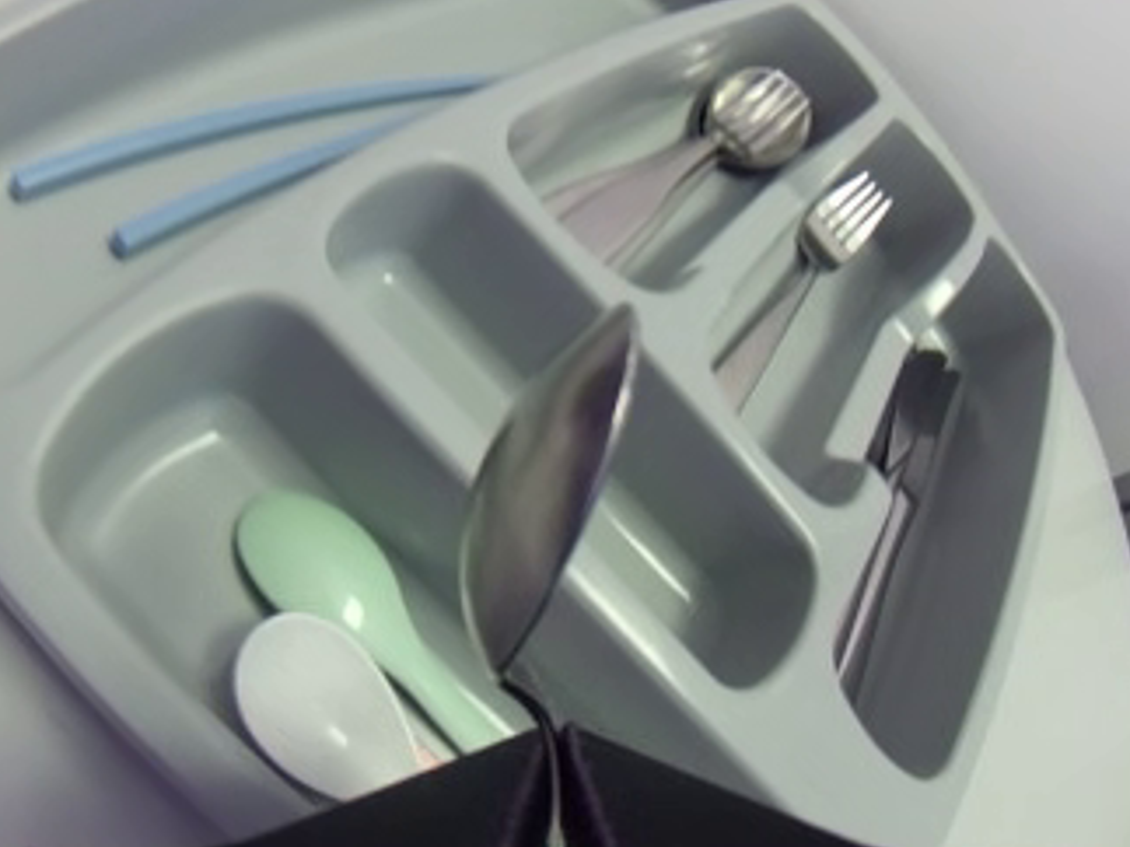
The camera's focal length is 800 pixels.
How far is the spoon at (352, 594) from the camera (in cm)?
15.8
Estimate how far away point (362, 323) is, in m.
0.130
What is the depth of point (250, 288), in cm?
12.2
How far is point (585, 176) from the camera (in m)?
0.233
